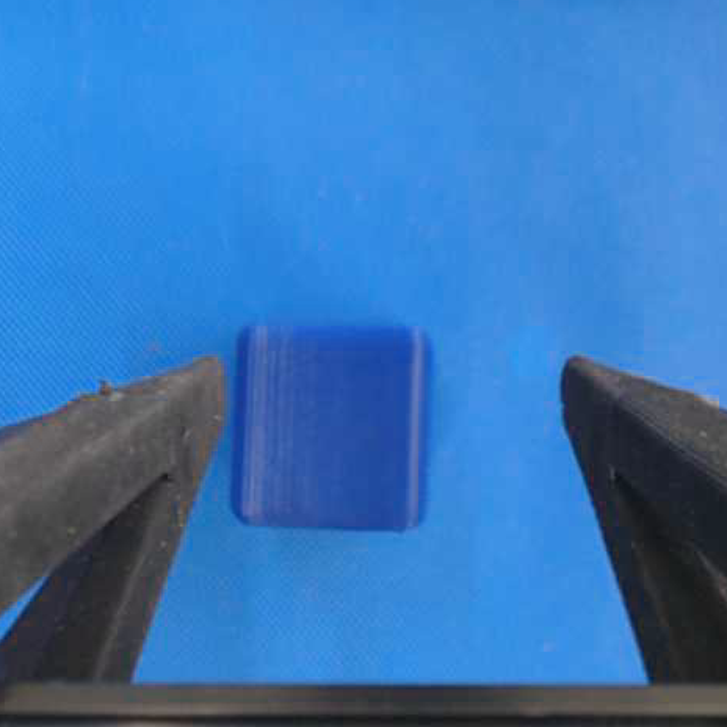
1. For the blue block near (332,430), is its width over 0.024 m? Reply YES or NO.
YES
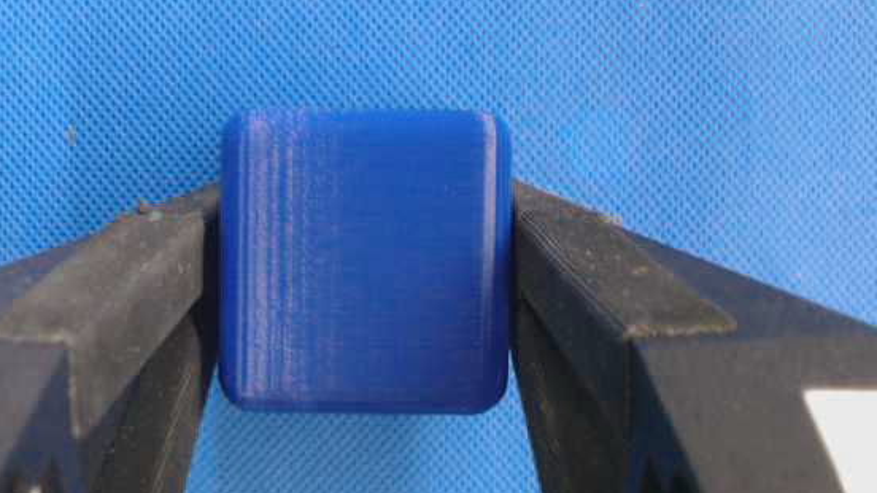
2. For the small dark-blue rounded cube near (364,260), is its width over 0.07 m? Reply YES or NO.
NO
